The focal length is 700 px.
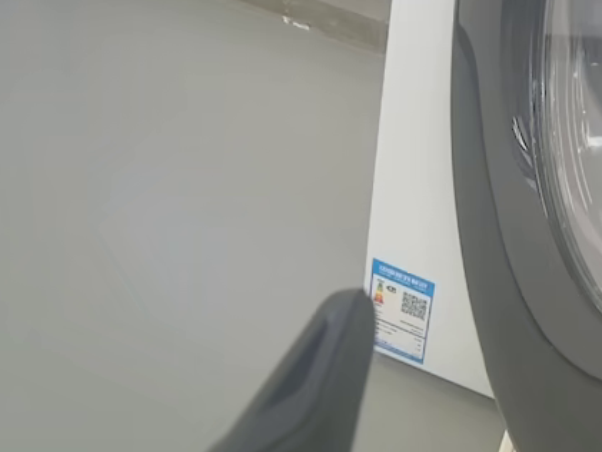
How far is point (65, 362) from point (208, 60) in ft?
2.55

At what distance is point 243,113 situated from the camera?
125.0 centimetres

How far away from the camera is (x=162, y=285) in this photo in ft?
2.88

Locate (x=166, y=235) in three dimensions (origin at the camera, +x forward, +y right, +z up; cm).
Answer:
(95.8, -15.3, -1.3)

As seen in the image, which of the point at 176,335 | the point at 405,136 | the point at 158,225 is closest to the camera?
the point at 405,136

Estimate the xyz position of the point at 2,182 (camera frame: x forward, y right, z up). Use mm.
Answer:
(1045, -356, 54)

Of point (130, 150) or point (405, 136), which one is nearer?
point (405, 136)

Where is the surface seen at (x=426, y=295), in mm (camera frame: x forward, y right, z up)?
(674, 117, -68)

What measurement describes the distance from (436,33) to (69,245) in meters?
0.56

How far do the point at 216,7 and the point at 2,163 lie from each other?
29.07 inches

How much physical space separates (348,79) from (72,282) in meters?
0.70

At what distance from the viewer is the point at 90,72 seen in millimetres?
1336

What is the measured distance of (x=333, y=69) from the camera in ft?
4.69

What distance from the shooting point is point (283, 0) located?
160.4cm

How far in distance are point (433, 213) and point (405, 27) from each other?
0.537ft

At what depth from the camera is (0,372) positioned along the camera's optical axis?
770 mm

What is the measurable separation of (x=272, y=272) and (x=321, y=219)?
0.431 ft

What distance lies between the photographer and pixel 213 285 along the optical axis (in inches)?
34.54

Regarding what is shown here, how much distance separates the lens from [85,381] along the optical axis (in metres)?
0.76

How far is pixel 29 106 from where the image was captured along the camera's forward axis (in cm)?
122.5

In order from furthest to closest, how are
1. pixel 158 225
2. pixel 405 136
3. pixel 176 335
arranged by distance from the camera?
pixel 158 225 > pixel 176 335 > pixel 405 136

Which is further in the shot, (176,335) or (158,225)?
(158,225)
